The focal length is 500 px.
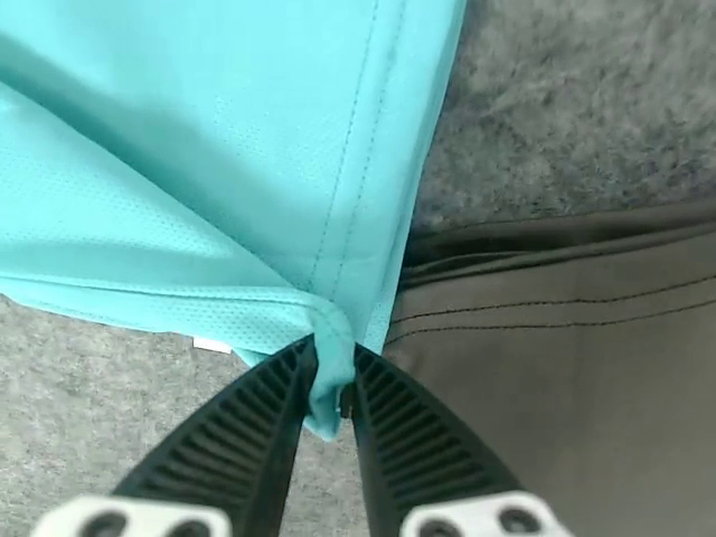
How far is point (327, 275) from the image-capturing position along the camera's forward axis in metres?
0.15

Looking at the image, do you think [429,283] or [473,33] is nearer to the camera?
[473,33]

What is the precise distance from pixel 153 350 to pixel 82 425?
0.06 m

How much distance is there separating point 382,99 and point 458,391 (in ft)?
0.35

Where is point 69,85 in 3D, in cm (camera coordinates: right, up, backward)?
(-8.3, 5.1, -14.1)

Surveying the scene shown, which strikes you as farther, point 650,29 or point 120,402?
point 120,402

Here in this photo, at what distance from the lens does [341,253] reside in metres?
0.15

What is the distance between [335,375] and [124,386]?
0.421 feet

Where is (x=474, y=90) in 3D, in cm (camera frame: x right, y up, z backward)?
(3.0, 5.1, -14.4)

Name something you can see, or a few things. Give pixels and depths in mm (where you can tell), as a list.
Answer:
- olive shirt (559, 379)
- teal shirt (225, 144): 143 mm

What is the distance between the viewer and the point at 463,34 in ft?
0.45

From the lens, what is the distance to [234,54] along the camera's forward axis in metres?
0.13

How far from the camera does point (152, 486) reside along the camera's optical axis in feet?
0.27

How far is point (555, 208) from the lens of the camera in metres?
0.16

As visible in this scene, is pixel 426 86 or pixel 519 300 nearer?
pixel 426 86

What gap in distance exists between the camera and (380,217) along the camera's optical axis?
14.4 cm

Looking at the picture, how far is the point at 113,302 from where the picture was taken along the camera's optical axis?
150 mm

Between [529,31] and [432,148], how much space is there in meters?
0.04
